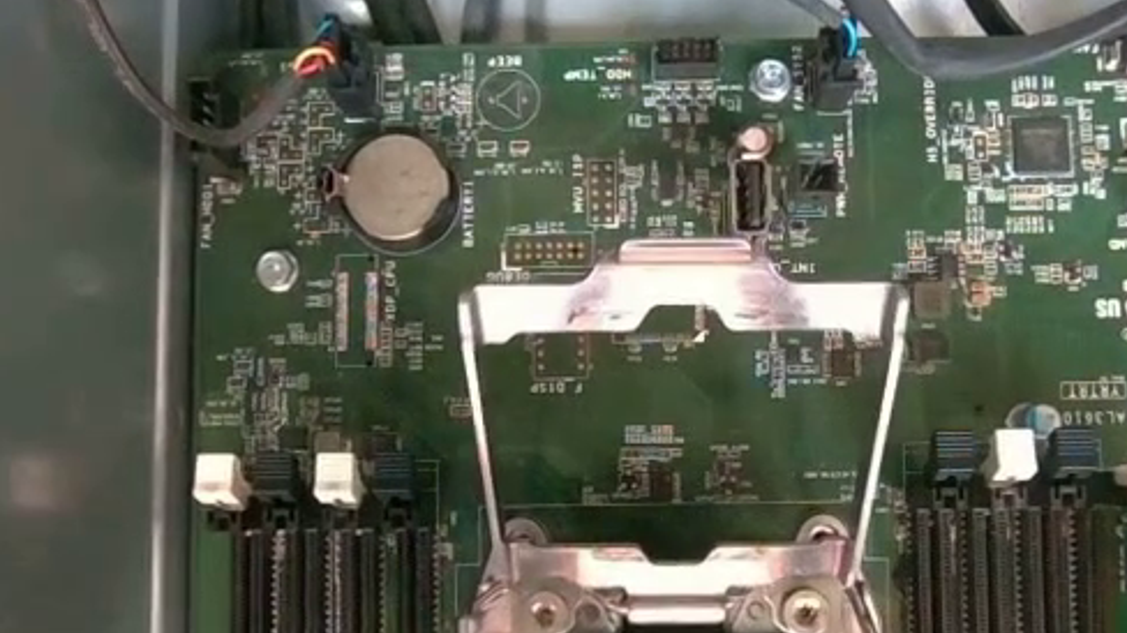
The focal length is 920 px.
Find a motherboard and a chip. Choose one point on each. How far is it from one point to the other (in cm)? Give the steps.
Motherboard: at (1125, 546), depth ≈ 15.8 cm
Chip: at (1042, 153), depth ≈ 17.4 cm
Offset across the image ≈ 7.3 cm
Depth offset = 17.4 − 15.8 = 1.6 cm
Straight-line distance = √(offset across the image² + depth offset²) = √(7.3² + 1.6²) = 7.5 cm
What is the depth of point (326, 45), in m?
0.157
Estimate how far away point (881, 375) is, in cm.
17.2
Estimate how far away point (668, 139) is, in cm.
17.5
